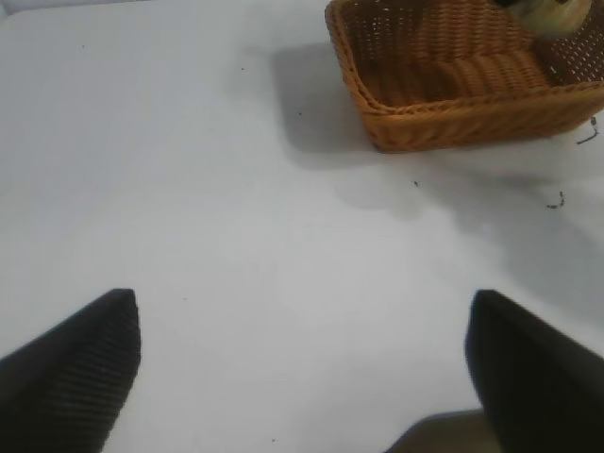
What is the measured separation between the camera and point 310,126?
1.547 ft

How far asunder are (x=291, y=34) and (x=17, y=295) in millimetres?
383

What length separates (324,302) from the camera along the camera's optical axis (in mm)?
361

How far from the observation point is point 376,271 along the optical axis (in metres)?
0.376

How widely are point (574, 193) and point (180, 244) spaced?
0.335 meters

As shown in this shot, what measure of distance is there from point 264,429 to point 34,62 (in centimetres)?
46.3

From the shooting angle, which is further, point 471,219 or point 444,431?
point 471,219

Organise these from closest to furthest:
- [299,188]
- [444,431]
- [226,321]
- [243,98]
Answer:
1. [444,431]
2. [226,321]
3. [299,188]
4. [243,98]

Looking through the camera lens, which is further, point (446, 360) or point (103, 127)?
point (103, 127)

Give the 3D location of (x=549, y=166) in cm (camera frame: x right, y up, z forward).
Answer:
(21.6, 4.2, 43.9)

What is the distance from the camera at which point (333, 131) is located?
0.466 meters

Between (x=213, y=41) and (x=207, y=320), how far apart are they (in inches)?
13.32

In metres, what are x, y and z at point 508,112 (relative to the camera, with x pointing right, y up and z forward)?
(0.161, 0.081, 0.394)

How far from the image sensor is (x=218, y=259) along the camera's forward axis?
0.385 m

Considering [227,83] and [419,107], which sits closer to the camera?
[419,107]

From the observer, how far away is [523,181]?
1.404 feet

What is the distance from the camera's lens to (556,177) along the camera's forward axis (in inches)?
16.96

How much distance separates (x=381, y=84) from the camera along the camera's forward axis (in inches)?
19.61

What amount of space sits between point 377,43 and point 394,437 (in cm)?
37.4

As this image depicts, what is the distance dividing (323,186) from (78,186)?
215 mm

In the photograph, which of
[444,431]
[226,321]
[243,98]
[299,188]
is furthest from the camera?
[243,98]

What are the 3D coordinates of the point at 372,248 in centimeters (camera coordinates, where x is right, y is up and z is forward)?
(5.1, -2.8, 38.8)

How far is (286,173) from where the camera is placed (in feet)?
1.434
